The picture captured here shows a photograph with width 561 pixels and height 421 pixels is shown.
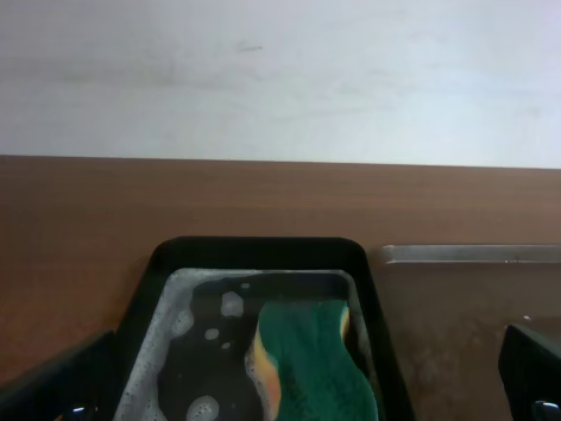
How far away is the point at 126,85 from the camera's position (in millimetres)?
578

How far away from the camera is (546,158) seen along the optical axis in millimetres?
618

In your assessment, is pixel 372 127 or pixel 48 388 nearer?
pixel 48 388

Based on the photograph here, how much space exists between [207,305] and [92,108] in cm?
41.4

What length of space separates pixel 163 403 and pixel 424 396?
0.581 feet

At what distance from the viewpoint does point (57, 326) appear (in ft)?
1.06

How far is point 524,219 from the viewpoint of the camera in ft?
1.57

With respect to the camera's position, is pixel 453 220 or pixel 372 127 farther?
pixel 372 127

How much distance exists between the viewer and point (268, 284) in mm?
354

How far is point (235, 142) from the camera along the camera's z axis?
61.5cm

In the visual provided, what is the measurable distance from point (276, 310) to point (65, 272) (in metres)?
0.22

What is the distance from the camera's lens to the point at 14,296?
14.00 inches

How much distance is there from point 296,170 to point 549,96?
0.42 metres

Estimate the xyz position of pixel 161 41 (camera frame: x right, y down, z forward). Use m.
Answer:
(-0.163, -0.234, 0.547)

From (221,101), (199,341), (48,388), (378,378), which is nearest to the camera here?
(48,388)

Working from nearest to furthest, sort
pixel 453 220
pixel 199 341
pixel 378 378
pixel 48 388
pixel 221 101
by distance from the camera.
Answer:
pixel 48 388 → pixel 378 378 → pixel 199 341 → pixel 453 220 → pixel 221 101

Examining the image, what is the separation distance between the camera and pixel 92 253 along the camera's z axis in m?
0.41

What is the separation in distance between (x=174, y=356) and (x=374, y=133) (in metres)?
0.45

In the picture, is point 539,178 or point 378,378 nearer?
point 378,378

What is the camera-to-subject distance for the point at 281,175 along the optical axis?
580mm

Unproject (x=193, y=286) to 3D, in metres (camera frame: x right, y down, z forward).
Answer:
(-0.077, 0.068, 0.354)

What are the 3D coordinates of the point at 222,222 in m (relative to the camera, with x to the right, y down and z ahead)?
(-0.067, 0.015, 0.464)

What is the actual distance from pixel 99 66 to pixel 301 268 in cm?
42.7
